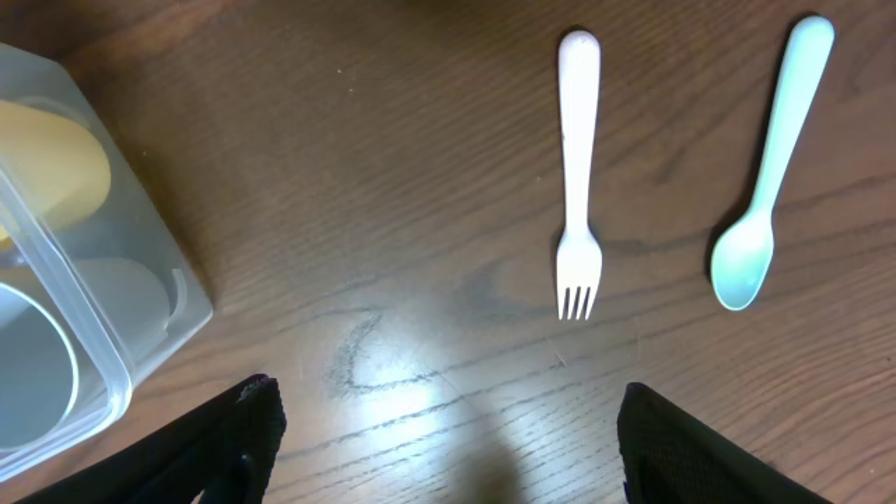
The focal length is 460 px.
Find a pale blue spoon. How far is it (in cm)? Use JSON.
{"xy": [769, 177], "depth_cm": 24.6}
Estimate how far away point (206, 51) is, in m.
0.24
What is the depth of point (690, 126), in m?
0.25
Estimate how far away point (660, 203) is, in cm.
25.8
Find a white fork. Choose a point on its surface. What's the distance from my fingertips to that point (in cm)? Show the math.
Where the fingertips would meet: pixel (442, 416), depth ≈ 9.5 cm
White fork: pixel (577, 182), depth ≈ 25.2 cm
Forward = object depth - fingertip depth = 25.2 - 9.5 = 15.7 cm
Right of the fingertips ≈ 7.4 cm
Down from the fingertips ≈ -7.2 cm
Straight-line distance = √(forward² + right² + down²) = √(15.7² + 7.4² + (-7.2)²) = 18.8 cm
